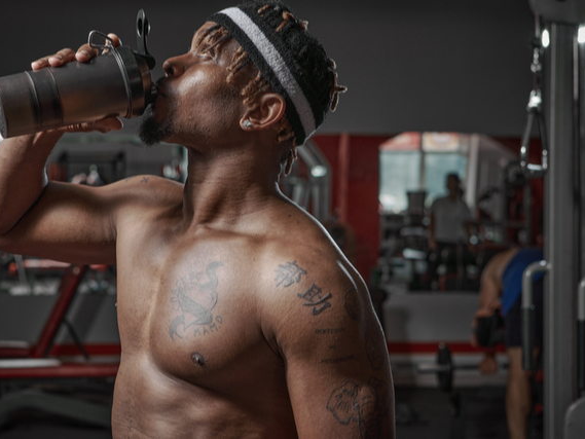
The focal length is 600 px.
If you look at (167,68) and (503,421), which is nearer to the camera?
(167,68)

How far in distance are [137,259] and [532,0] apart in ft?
5.07

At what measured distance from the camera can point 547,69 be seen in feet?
8.10

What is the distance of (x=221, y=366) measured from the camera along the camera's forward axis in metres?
0.87

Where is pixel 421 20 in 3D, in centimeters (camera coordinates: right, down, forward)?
(91, -142, 430)

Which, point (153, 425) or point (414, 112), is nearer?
point (153, 425)

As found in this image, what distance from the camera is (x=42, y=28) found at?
154 inches

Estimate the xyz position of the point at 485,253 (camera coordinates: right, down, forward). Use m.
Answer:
(1.71, 0.30, 5.41)

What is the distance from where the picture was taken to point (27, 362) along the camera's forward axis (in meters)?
3.47

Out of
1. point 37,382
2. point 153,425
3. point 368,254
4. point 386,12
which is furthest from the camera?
point 368,254

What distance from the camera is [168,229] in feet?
3.36

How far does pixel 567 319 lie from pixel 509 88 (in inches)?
115

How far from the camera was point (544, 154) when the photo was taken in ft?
6.80

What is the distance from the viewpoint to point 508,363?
3.85m

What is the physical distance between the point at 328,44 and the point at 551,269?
8.35 ft

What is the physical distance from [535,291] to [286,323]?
8.67 feet

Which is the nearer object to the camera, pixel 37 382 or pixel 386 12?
pixel 37 382

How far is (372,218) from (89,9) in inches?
128

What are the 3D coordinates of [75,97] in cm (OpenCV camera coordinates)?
(-31, -18, 85)

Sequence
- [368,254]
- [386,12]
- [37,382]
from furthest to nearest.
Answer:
[368,254]
[386,12]
[37,382]

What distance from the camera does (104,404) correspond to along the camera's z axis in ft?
12.5

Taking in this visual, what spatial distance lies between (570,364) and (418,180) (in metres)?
5.81

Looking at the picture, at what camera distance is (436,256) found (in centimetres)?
554
